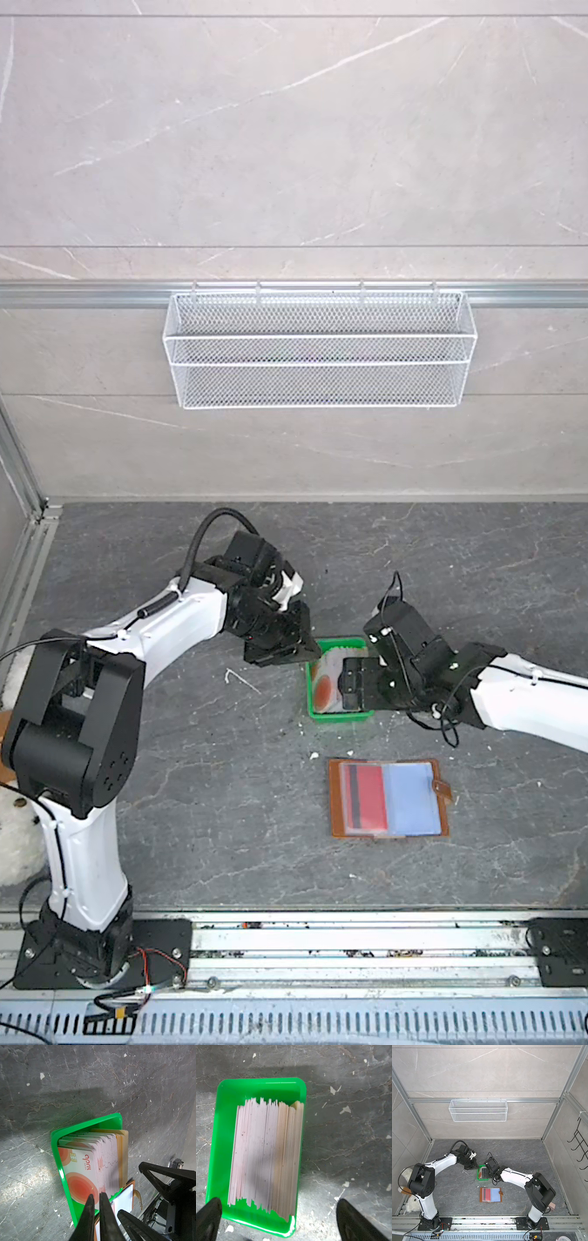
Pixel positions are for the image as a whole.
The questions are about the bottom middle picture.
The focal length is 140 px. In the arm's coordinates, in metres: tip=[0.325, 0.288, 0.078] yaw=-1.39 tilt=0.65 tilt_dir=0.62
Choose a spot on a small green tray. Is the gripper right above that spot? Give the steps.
Small green tray: at (220, 1136)
Spot straight below the gripper: (283, 1196)
Offset right in the picture ≈ -0.074 m
Offset up in the picture ≈ 0.048 m
Picture right, in the arm's axes = (cos(yaw), sin(yaw)) = (cos(-1.39), sin(-1.39)) = (0.180, -0.984)
Picture up, in the arm's axes = (-sin(yaw), cos(yaw)) = (0.984, 0.180)
Move = offset right · picture right + offset up · picture up = -0.074 · (0.180, -0.984) + 0.048 · (0.984, 0.180) = (0.034, 0.081) m
New position = tip + move = (0.325, 0.288) + (0.034, 0.081) = (0.359, 0.369) m
Distance to move = √(0.034² + 0.081²) = 0.088 m
Lined up (within 0.02 m)? 0.088 ≥ 0.02, so no
